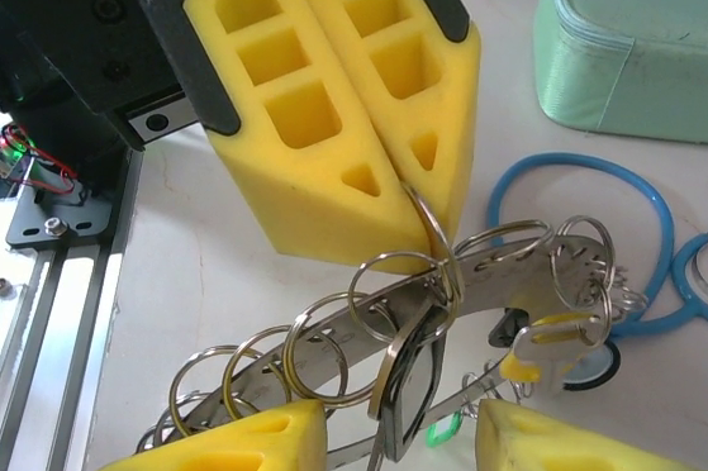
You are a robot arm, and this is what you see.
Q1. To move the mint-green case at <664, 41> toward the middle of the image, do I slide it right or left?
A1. left

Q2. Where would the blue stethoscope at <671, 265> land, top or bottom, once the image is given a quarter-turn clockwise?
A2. bottom

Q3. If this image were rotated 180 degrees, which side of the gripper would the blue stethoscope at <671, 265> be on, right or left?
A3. left

